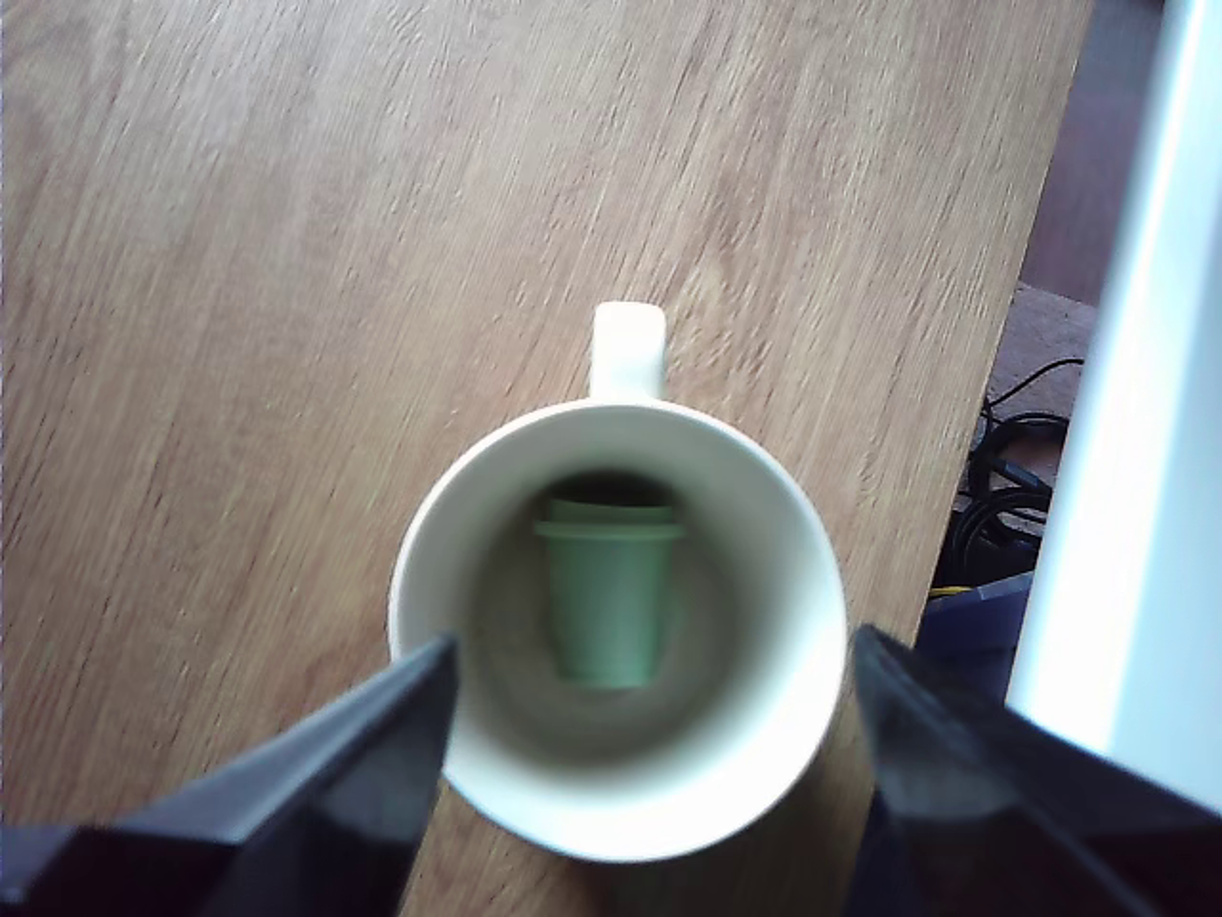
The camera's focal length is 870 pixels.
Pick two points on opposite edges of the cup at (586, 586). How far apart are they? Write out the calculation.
True size ~ 8.2 cm
Endpoints: (476, 445), (764, 814)
Size in the image = sqrt((764 - 476)**2 + (814 - 445)**2) = 468 px
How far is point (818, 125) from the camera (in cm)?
26.6
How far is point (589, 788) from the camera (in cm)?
17.0
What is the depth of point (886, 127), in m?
0.27
